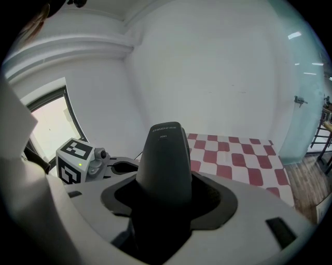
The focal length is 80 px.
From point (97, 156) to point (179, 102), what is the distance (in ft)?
3.52

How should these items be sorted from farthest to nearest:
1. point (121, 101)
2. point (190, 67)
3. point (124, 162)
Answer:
1. point (121, 101)
2. point (190, 67)
3. point (124, 162)

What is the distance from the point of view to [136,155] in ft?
4.88

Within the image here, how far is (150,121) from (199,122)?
2.946ft

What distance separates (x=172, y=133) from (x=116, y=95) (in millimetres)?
1404

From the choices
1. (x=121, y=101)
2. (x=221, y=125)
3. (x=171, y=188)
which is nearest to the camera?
(x=171, y=188)

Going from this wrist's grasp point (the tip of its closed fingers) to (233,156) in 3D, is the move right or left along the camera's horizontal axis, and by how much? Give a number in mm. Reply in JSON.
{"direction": "right", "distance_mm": 328}

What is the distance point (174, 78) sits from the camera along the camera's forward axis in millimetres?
895

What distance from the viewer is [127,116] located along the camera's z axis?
128.4 centimetres

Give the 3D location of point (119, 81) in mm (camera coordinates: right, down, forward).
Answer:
(-795, -871, 1083)

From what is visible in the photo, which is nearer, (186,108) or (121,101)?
(186,108)

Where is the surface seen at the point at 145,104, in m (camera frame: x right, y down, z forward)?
(-0.392, -0.499, 1.340)

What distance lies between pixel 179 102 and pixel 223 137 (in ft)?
2.54

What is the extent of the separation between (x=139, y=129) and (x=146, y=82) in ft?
2.89

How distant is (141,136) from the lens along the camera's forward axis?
5.233 ft

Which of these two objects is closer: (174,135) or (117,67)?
(174,135)

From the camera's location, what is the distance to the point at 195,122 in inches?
42.55

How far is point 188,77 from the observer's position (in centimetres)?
81.9

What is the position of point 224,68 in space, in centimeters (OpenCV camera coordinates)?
(61.9, -68.4, 58.1)

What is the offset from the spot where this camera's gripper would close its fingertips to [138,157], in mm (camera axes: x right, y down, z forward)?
(-174, 114, 372)

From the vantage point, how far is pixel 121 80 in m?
1.09

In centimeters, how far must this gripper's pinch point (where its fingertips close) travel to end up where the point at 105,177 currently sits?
11.1

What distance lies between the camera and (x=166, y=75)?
0.91 metres

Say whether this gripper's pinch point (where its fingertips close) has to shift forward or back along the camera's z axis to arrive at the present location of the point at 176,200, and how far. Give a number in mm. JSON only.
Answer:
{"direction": "back", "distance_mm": 50}

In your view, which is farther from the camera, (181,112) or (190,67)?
(181,112)

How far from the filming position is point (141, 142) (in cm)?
160.4

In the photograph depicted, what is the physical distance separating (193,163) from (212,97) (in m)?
0.84
